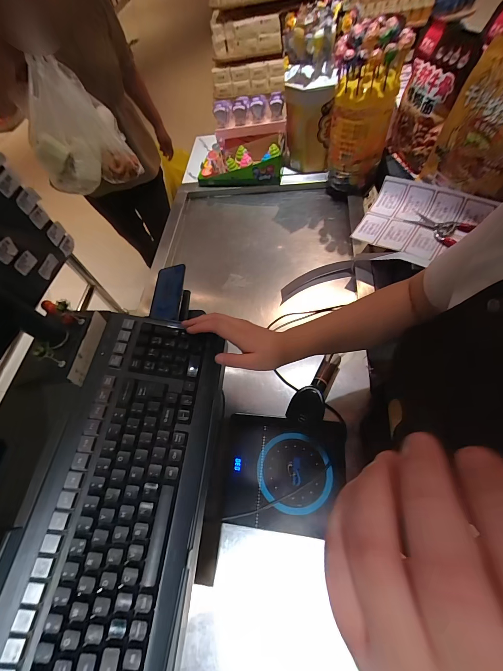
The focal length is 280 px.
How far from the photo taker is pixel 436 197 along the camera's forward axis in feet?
2.133

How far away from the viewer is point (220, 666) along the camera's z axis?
417 millimetres

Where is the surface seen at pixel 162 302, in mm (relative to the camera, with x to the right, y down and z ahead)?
(-208, -75, 655)

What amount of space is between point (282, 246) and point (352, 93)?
1.189 feet

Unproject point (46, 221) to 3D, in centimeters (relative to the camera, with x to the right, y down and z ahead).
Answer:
(-26.7, -14.7, 36.3)

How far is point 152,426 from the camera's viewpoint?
340 millimetres

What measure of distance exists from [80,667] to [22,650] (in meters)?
0.052

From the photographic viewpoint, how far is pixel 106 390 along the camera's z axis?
13.74 inches

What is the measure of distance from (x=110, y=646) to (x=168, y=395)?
234mm

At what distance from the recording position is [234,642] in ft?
1.421

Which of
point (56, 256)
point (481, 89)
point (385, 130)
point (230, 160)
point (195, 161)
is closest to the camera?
point (56, 256)

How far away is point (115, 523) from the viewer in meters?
0.289

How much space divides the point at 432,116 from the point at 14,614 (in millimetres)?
1037

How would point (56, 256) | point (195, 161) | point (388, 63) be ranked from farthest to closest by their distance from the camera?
point (195, 161), point (388, 63), point (56, 256)

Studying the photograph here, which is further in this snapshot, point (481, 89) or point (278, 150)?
point (278, 150)

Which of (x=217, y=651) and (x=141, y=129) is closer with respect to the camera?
(x=217, y=651)

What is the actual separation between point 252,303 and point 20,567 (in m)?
0.629

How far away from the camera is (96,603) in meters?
0.258

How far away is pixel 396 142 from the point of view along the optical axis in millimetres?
766

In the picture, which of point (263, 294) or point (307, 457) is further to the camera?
point (263, 294)

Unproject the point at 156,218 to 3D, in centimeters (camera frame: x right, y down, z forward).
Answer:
(-51.2, -62.0, 151.8)

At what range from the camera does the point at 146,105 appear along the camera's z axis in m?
1.196

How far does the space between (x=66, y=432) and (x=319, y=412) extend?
446 millimetres
